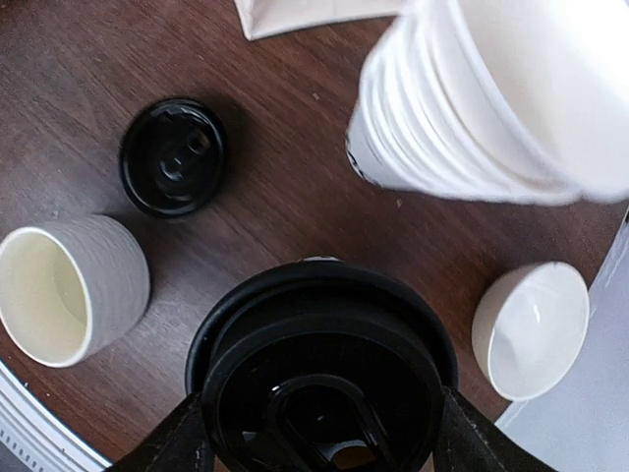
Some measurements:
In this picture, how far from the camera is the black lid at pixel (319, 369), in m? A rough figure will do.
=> 0.08
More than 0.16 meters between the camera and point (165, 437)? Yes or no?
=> no
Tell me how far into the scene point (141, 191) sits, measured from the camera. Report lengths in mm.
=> 221
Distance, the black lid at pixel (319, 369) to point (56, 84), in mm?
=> 326
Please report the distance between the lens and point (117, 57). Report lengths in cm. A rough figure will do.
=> 22
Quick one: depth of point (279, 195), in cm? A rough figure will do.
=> 25
